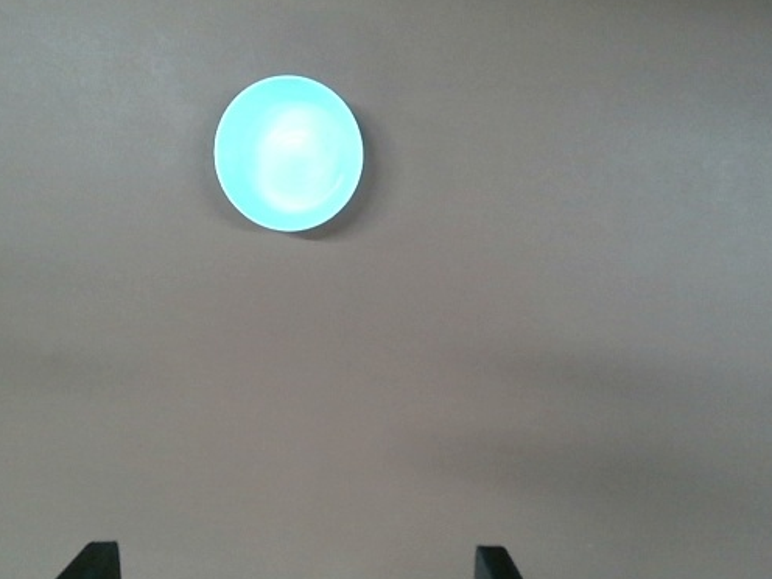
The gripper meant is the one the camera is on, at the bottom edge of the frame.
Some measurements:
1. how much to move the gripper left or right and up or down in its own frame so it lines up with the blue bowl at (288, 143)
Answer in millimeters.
You'd move 32 mm to the left and 185 mm up.
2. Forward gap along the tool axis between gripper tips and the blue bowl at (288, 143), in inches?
Around 14.7 in to go.
